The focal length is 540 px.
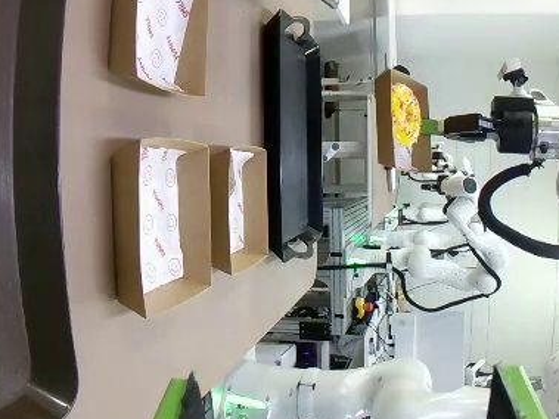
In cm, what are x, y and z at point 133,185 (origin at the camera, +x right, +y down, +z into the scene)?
(-11.4, -1.9, 40.6)

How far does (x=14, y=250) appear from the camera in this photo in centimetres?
30.9

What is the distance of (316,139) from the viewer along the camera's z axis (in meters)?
1.026

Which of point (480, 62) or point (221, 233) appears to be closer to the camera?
point (221, 233)

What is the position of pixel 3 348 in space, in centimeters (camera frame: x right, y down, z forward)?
(-17.4, 8.5, 29.6)

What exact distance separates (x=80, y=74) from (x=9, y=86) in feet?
0.258

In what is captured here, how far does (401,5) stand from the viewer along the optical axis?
13.339 ft

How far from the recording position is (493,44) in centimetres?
421.2

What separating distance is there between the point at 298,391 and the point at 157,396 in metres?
0.550

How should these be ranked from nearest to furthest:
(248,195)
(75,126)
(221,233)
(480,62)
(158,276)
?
(75,126) → (158,276) → (221,233) → (248,195) → (480,62)

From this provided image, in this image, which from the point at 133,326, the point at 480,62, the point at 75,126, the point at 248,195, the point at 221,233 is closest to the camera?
the point at 75,126

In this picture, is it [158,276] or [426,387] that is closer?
[158,276]

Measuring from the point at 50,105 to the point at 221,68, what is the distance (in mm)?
339

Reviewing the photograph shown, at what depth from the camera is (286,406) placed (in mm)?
970

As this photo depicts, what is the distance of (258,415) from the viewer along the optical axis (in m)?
0.974

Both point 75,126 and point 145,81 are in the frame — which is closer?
point 75,126

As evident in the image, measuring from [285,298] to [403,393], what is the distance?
0.922 ft

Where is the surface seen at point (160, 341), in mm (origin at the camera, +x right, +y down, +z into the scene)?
(-114, 123, 486)

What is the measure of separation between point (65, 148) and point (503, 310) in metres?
4.374

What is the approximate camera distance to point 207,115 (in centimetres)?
59.0

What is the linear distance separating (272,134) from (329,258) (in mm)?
1822

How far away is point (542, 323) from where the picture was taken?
4.036 m

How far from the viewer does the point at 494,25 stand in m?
3.976
